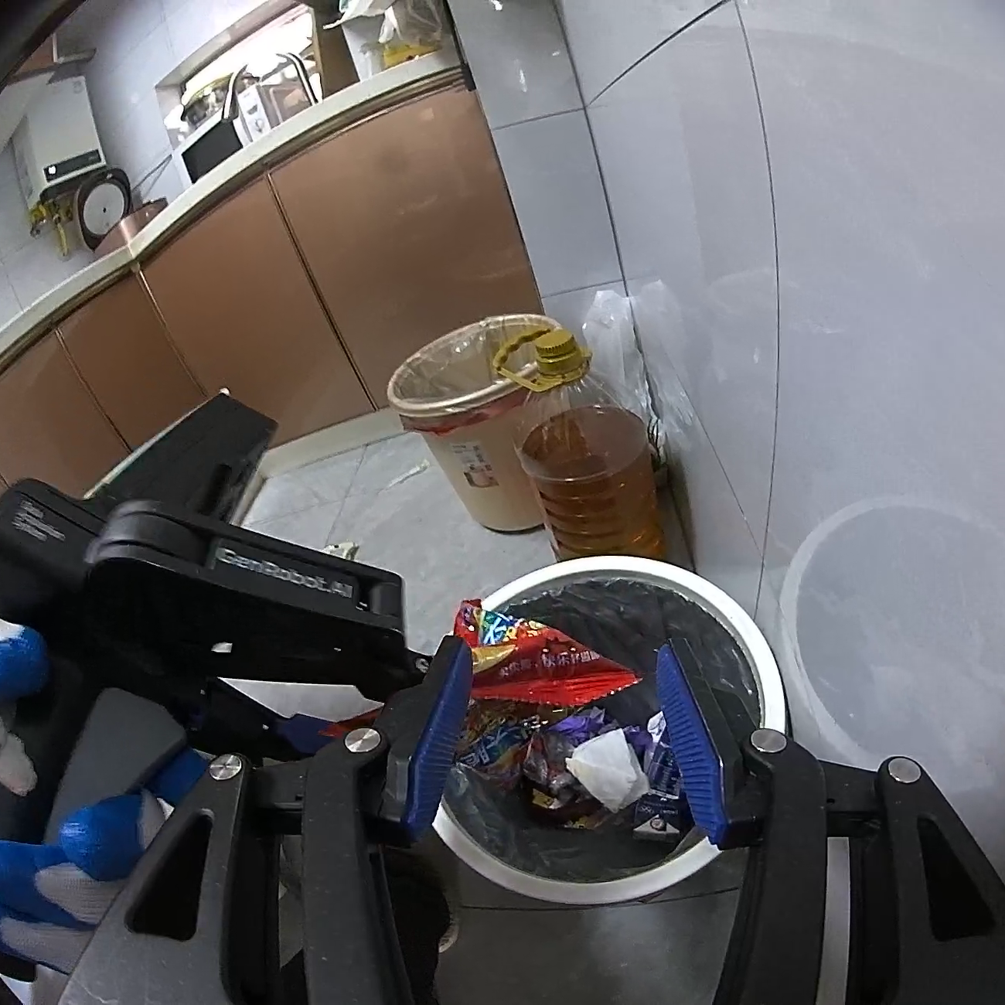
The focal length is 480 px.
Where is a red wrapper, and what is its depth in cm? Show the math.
Pixel: (520, 661)
Edges: (528, 701), (554, 628)
Apparent span = √((554 − 528)² + (701 − 628)²) = 77 px
Actual span ≈ 2.6 cm
Depth = focal length × actual span ÷ apparent span = 480 × 2.6 ÷ 77 = 16.2 cm
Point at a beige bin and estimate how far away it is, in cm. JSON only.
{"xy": [456, 430], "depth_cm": 60.6}
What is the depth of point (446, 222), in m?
0.75
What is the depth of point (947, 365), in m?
0.08
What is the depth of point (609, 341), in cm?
68.7
